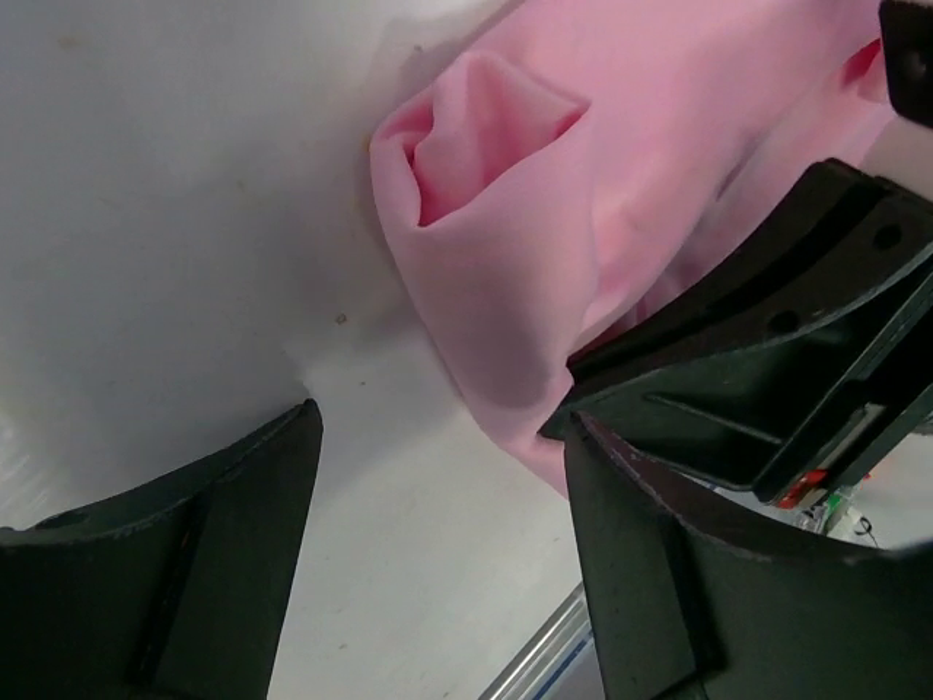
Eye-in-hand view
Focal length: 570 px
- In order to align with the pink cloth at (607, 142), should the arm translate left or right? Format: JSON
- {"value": "right"}
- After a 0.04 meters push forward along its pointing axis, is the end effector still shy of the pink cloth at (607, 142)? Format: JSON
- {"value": true}
